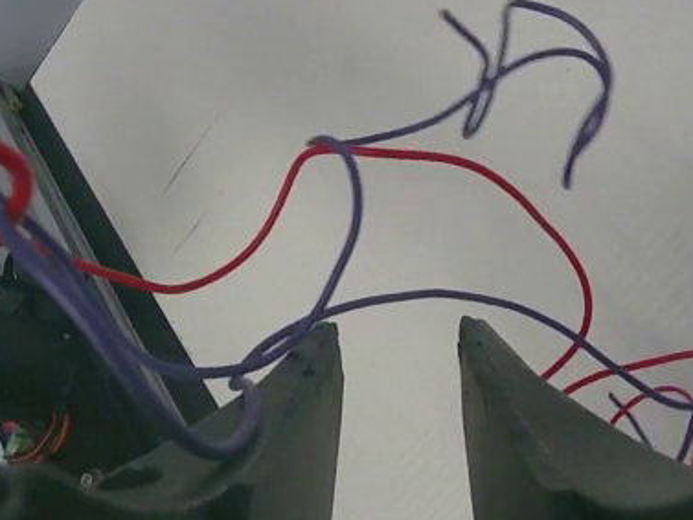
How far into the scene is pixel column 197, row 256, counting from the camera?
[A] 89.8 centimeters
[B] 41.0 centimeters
B

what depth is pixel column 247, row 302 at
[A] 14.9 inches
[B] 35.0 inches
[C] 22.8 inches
A

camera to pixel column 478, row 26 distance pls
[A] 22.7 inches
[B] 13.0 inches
B

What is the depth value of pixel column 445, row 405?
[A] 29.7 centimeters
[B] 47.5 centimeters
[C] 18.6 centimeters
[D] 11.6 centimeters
A

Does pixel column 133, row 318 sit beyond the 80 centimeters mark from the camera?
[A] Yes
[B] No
B

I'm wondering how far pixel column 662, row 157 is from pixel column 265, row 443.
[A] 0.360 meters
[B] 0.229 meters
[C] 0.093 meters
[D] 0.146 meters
B

